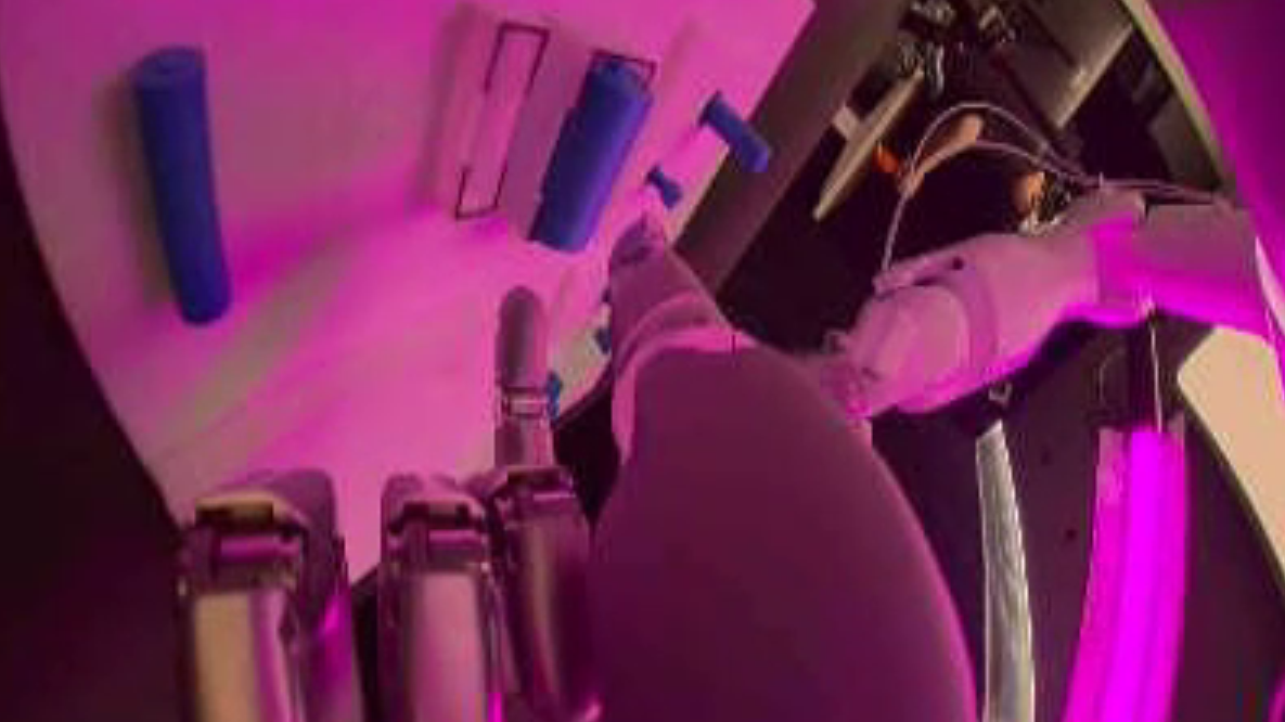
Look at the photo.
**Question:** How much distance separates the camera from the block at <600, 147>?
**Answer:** Depth: 14.1 centimetres.

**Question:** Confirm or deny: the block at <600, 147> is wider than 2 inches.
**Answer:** No.

